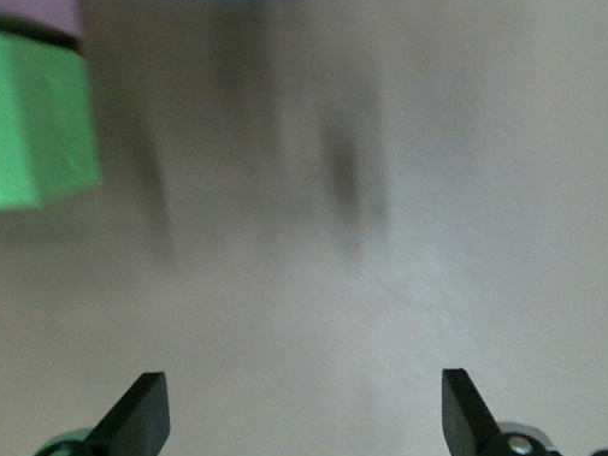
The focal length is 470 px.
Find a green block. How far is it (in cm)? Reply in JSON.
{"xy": [22, 135], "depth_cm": 15.8}
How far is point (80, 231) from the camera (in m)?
0.227
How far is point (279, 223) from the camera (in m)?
0.230
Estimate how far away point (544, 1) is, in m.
0.217
